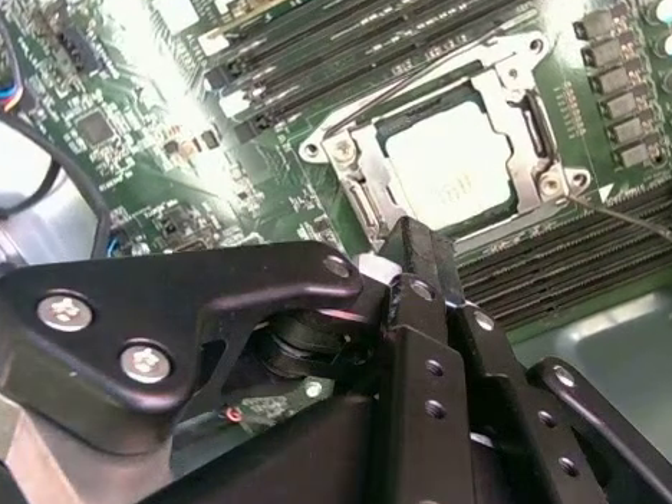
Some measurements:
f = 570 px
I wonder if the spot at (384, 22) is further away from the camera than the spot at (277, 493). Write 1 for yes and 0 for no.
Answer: 1
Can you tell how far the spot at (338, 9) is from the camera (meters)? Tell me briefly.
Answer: It's roughly 0.212 metres from the lens.
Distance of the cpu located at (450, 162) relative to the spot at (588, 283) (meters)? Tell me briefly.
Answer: Looks like 0.086 metres.
